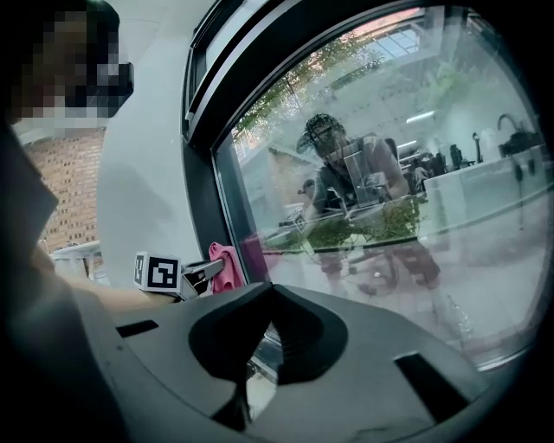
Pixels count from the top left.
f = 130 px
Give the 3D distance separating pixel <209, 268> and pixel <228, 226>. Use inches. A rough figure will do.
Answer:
around 6 inches
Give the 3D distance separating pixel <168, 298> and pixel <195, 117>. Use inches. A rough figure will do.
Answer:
around 18 inches
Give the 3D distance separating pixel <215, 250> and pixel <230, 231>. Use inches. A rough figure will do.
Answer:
around 4 inches
